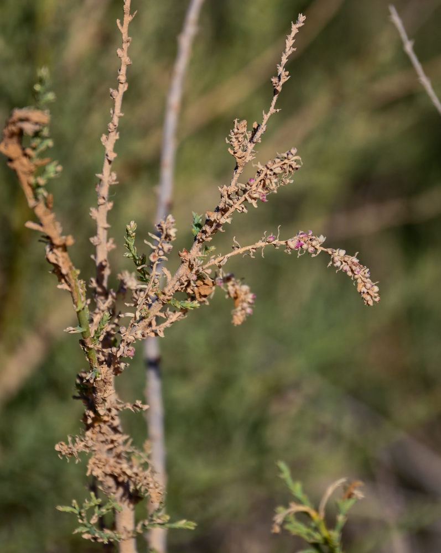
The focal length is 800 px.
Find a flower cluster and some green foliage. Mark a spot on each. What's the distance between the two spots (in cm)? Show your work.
Flower cluster: pixel (337, 262), depth ≈ 24.8 cm
Green foliage: pixel (43, 137), depth ≈ 23.2 cm
Difference in the image plane ≈ 9.5 cm
Depth difference = 24.8 - 23.2 = 1.6 cm
Total distance = √(difference in the image plane² + depth difference²) = √(9.5² + 1.6²) = 9.6 cm
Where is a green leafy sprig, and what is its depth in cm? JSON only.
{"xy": [93, 520], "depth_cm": 26.3}
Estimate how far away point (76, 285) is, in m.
0.240
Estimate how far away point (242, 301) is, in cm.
27.5
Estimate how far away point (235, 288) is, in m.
0.274
